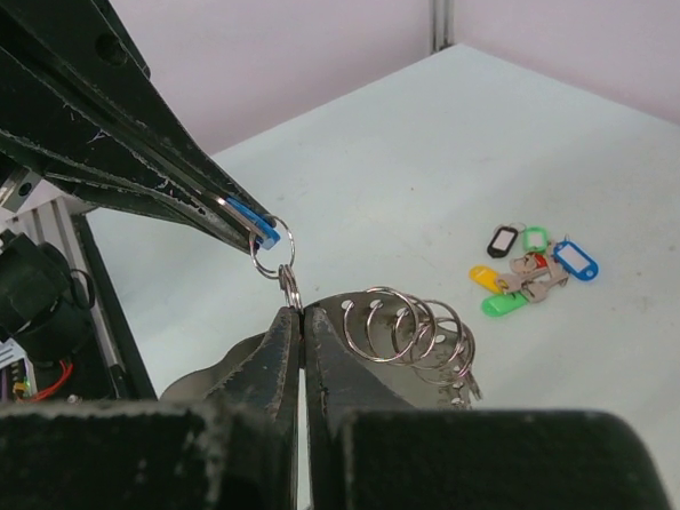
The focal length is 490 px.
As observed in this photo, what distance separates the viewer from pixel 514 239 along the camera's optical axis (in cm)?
54.4

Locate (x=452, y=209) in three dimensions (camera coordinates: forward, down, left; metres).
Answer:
(0.595, -0.053, -0.131)

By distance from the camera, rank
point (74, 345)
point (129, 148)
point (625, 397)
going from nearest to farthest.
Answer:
point (129, 148)
point (625, 397)
point (74, 345)

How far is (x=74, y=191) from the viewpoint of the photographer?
183 millimetres

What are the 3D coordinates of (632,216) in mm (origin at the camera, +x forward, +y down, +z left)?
(550, -41, -314)

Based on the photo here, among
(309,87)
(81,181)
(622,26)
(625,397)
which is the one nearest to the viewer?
(81,181)

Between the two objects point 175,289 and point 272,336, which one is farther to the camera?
point 175,289

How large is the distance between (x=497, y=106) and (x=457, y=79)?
105 mm

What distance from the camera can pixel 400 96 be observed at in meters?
0.796

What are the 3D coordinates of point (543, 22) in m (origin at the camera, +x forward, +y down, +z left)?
(0.750, -0.345, -0.300)

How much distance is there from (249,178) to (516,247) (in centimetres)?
36.6

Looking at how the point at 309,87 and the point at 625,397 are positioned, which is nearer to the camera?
the point at 625,397

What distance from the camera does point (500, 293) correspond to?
19.44 inches

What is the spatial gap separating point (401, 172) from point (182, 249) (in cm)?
30.2

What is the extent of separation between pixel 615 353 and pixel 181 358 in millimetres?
404

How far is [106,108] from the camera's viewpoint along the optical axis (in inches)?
5.45

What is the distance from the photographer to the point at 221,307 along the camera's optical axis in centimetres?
53.3

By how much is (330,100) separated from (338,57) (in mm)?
76

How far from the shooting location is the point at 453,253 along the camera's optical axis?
545mm

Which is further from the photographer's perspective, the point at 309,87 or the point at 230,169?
the point at 309,87

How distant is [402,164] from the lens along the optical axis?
0.671 meters

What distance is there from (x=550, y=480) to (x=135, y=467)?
27mm

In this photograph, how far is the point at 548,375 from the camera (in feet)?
1.415
